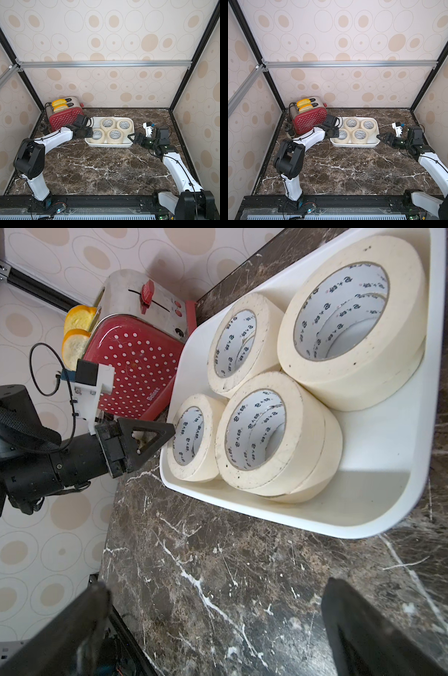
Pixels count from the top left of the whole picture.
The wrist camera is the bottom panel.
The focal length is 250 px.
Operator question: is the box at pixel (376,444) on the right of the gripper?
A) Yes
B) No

A

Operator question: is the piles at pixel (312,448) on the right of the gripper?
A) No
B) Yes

B

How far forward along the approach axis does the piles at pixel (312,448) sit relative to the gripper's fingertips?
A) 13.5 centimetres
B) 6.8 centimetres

A

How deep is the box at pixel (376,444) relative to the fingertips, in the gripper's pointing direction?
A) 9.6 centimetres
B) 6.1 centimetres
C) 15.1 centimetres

C

